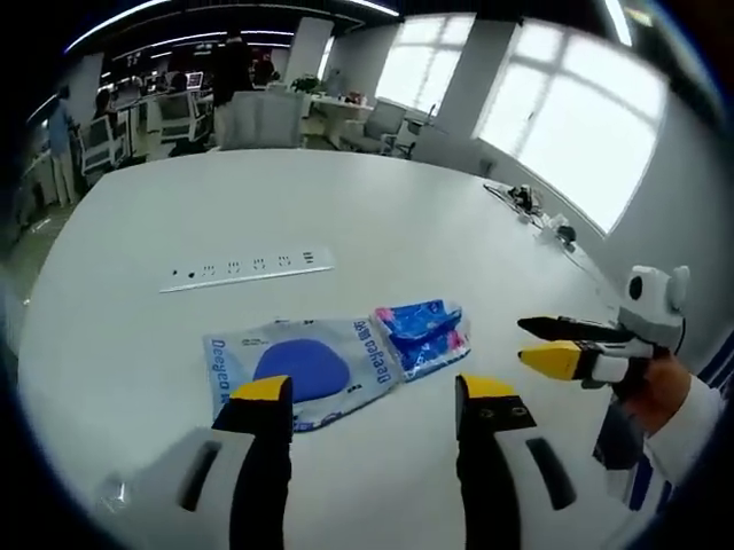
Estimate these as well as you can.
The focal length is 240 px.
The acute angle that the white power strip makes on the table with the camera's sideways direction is 26°.
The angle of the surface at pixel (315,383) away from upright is 86°.
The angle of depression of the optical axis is 43°.
